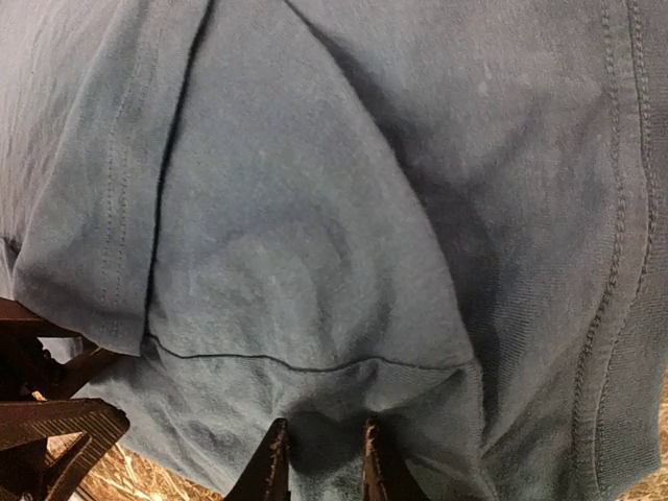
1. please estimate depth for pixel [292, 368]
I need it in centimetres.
9.7 cm
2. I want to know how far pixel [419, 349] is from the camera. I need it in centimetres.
8.1 cm
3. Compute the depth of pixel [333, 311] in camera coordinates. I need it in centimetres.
8.9 cm
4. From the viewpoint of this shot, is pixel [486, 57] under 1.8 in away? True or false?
false
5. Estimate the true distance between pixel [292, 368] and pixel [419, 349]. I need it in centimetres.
3.7 cm
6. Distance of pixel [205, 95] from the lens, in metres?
0.100 m
